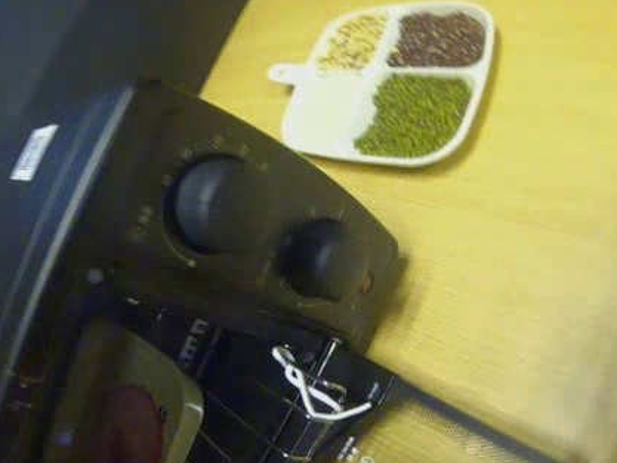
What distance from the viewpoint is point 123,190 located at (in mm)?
142

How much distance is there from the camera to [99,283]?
14.1 cm

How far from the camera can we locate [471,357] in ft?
0.768

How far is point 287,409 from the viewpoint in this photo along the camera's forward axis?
21.1 centimetres

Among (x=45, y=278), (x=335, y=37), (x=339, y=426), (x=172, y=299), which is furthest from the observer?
(x=335, y=37)

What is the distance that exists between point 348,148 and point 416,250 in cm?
9.6

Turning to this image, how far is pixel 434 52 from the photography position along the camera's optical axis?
31.0cm

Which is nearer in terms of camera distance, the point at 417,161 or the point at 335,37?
the point at 417,161

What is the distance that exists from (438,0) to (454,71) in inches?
4.19

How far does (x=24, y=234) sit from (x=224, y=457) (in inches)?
6.42

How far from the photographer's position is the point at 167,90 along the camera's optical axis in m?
0.149

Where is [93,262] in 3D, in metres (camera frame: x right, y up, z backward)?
(-0.067, -0.010, -0.139)

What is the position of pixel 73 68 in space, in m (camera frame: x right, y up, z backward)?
(-0.216, 0.195, -0.408)

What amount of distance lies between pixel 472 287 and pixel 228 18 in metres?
0.462

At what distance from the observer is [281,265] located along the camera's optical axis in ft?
0.650

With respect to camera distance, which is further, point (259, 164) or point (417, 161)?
point (417, 161)

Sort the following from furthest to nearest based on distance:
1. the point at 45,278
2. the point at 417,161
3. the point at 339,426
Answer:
the point at 417,161 → the point at 339,426 → the point at 45,278

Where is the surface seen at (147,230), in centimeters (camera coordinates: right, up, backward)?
(-5.2, 0.1, -15.0)

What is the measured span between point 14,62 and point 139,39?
0.451 feet

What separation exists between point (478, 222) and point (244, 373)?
162 mm

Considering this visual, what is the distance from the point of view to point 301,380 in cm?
20.7

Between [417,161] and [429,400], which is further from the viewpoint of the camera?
[417,161]

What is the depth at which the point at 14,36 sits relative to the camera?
360 mm
